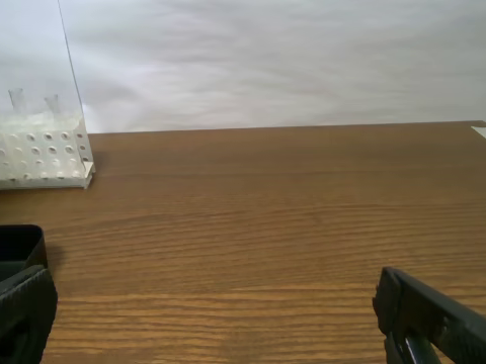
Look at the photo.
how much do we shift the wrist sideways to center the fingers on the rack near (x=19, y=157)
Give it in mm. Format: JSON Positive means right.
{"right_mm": -280}
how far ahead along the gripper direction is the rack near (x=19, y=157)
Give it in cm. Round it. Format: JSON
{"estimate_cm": 30}
